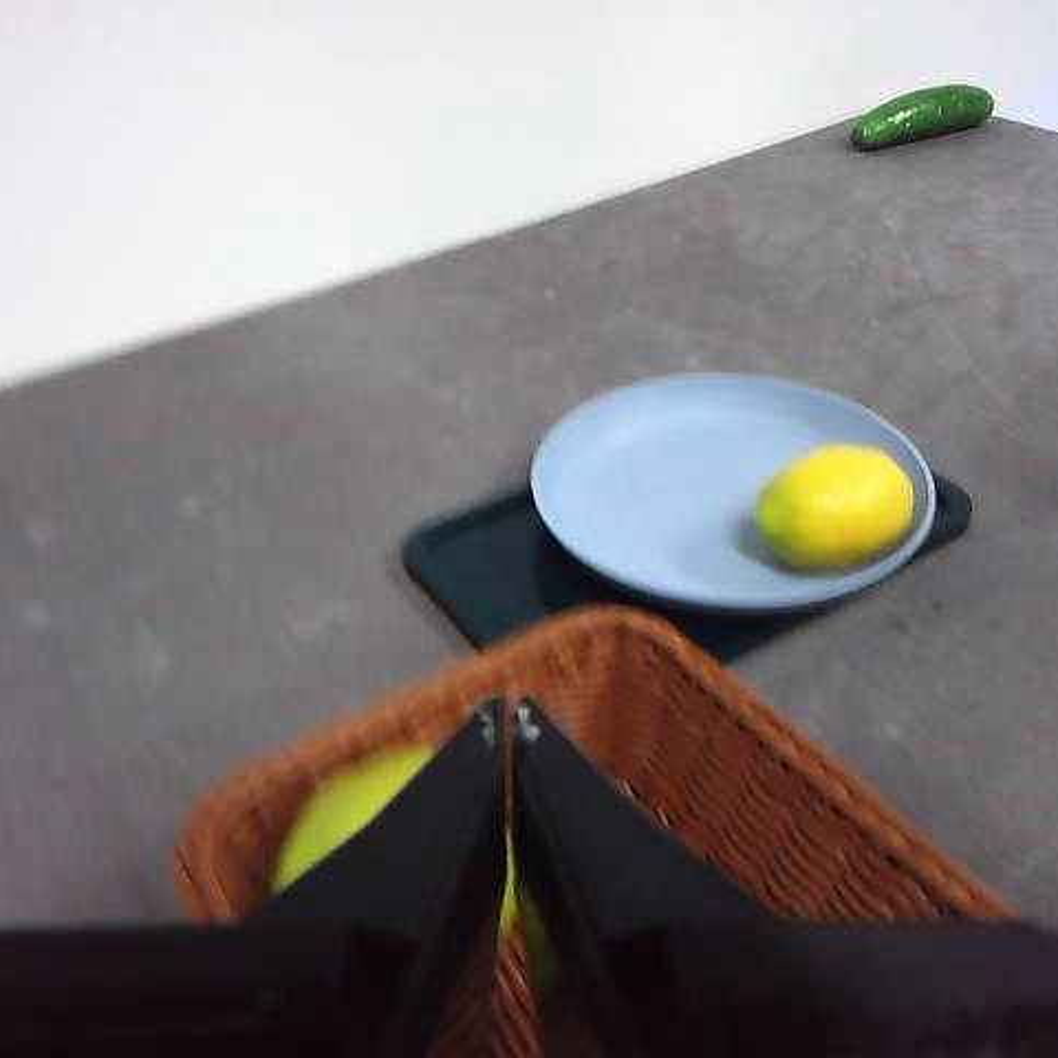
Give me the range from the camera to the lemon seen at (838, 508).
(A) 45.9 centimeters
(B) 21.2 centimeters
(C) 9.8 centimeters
A

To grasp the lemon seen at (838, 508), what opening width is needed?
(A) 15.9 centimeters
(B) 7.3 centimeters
B

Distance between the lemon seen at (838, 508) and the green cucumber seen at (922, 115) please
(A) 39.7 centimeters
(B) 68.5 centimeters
B

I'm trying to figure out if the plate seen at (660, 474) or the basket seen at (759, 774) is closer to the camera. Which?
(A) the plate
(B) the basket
B

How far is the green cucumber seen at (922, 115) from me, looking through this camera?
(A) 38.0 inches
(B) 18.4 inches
A

